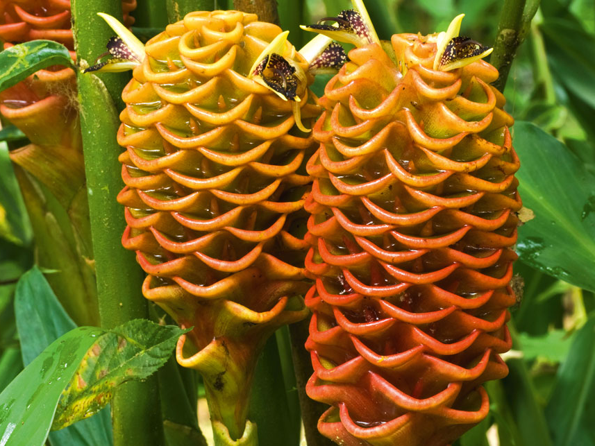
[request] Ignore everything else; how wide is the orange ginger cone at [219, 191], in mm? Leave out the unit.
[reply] 83
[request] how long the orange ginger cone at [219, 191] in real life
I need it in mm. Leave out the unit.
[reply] 187
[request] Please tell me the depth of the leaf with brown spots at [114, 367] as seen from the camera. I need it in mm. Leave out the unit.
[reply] 467
